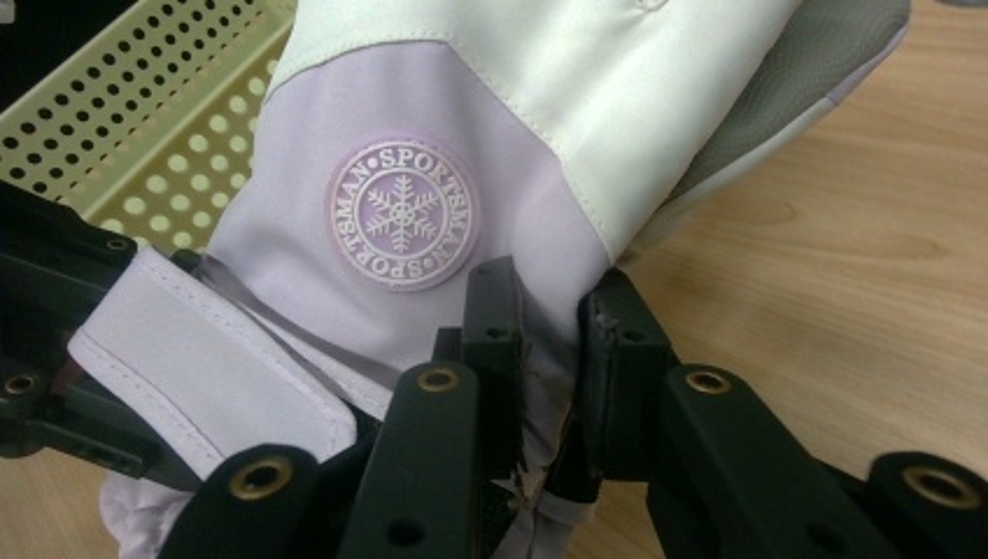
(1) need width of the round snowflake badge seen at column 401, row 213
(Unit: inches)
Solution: about 1.0 inches
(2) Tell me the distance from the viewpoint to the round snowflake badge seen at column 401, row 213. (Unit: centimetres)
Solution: about 9.1 centimetres
